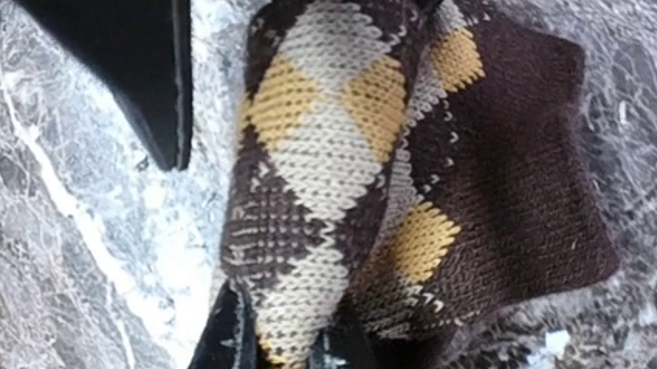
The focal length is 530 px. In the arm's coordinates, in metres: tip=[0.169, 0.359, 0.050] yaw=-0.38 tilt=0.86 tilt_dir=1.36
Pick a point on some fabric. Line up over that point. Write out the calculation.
Fabric: at (349, 180)
Where the gripper would land: (281, 309)
Offset right in the image ≈ 0.012 m
Offset up in the image ≈ 0.020 m
Image right, in the arm's axes = (cos(yaw), sin(yaw)) = (cos(-0.38), sin(-0.38)) = (0.929, -0.371)
Image up, in the arm's axes = (-sin(yaw), cos(yaw)) = (0.371, 0.929)
Move = offset right × image right + offset up × image up = 0.012 × (0.929, -0.371) + 0.020 × (0.371, 0.929) = (0.019, 0.014) m
Goal = tip + move = (0.169, 0.359) + (0.019, 0.014) = (0.188, 0.373) m
Distance to move = √(0.019² + 0.014²) = 0.024 m
Already lined up (within 0.02 m)? 0.024 ≥ 0.02, so no
